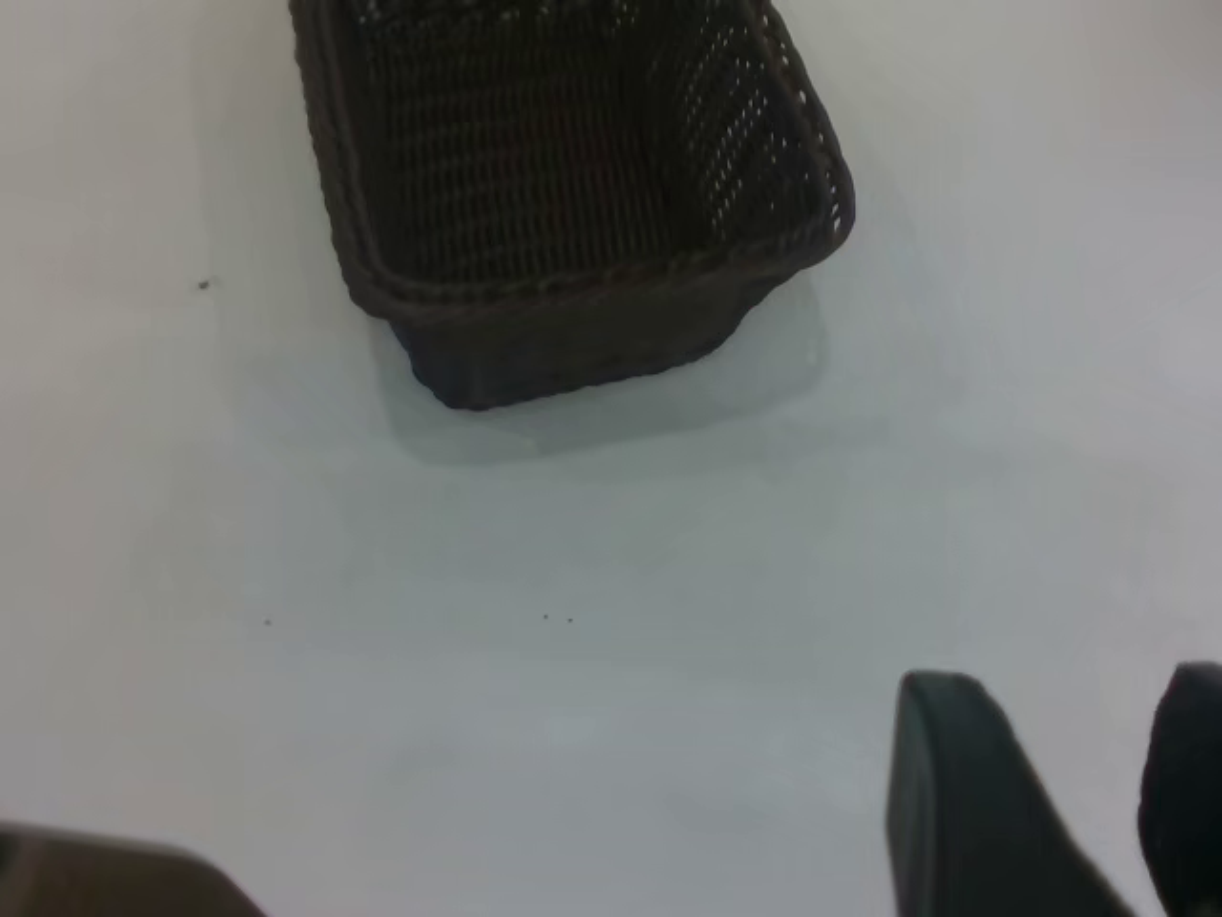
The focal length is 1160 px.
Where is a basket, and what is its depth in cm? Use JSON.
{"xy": [571, 191], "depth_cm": 57.2}
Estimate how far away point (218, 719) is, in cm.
43.8
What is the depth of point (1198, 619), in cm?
47.5
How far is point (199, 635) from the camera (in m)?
0.454
